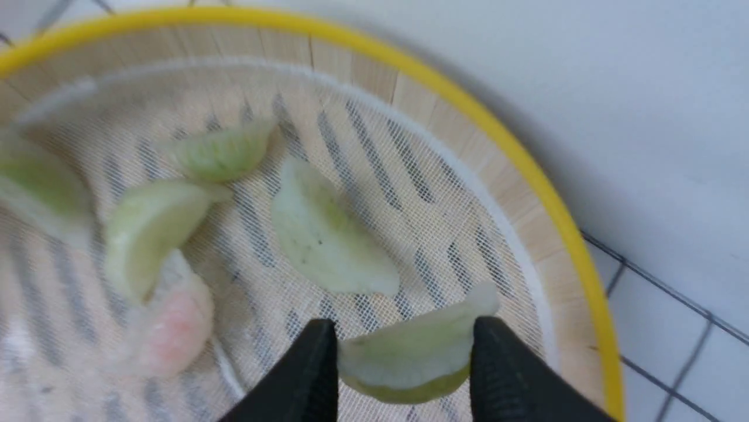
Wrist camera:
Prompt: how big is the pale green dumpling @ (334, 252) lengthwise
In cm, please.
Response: About 5.0 centimetres.

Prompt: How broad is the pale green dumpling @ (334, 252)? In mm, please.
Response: About 30 millimetres.

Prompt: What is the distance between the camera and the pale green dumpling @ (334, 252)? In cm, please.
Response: About 19.0 centimetres.

